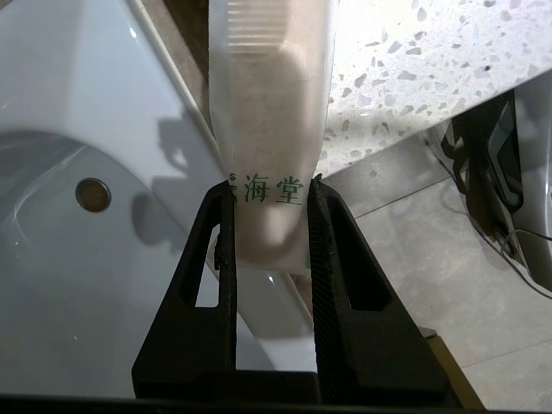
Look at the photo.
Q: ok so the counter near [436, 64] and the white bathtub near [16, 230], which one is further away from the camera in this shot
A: white bathtub
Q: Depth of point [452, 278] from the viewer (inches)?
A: 44.6
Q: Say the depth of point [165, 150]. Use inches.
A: 14.7
